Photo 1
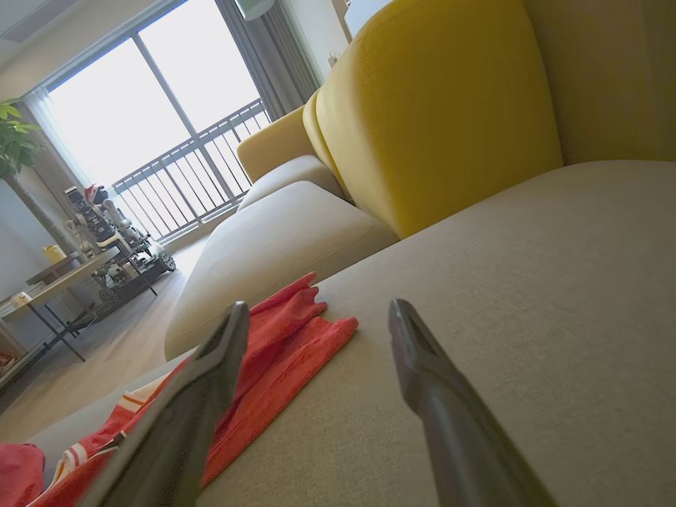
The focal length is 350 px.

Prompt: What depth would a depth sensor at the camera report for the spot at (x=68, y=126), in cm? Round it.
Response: Approx. 352 centimetres

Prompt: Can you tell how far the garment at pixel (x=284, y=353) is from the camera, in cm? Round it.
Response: Approx. 33 centimetres

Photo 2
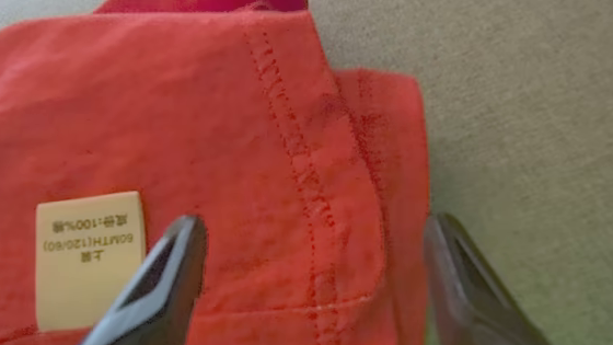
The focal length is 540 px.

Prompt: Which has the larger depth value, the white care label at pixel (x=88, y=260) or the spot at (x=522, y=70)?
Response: The spot at (x=522, y=70)

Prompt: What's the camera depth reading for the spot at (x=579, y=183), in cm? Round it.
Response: Approx. 13 centimetres

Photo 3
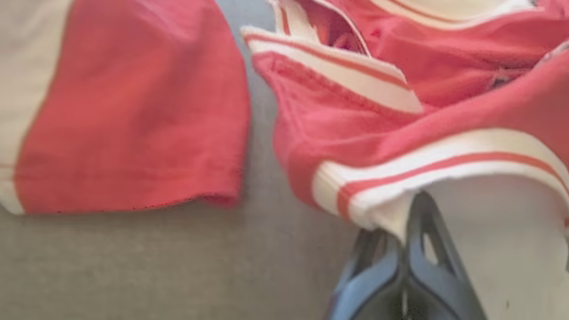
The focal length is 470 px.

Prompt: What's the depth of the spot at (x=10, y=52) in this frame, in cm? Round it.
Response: Approx. 21 centimetres

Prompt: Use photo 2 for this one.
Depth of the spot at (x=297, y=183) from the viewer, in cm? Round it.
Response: Approx. 12 centimetres

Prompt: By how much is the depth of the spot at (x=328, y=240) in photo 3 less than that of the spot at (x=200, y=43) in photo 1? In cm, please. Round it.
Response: 328 centimetres

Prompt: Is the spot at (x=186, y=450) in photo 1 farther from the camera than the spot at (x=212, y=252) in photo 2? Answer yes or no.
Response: No

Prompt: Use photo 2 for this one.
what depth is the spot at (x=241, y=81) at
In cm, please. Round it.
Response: Approx. 12 centimetres

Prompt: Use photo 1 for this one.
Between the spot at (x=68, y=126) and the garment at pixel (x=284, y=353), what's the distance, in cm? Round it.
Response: Approx. 448 centimetres

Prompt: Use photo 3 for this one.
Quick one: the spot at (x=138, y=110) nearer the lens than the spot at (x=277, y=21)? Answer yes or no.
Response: Yes

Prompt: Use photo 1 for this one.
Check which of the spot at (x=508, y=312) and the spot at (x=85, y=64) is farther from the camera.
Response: The spot at (x=85, y=64)

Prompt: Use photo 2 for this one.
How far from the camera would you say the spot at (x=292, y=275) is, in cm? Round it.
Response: Approx. 11 centimetres

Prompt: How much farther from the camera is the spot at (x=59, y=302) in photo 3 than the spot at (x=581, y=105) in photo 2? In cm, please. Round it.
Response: 3 centimetres

